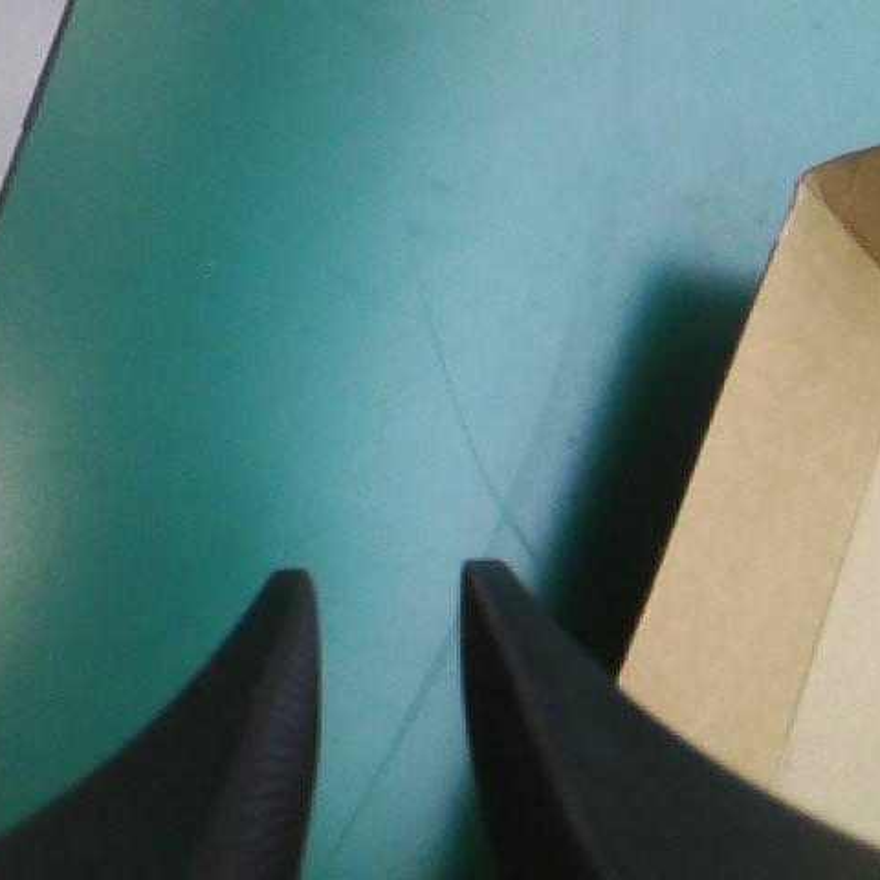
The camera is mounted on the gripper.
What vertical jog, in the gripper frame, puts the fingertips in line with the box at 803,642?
Down: 0.127m.
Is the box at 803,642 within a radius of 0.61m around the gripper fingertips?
Yep.
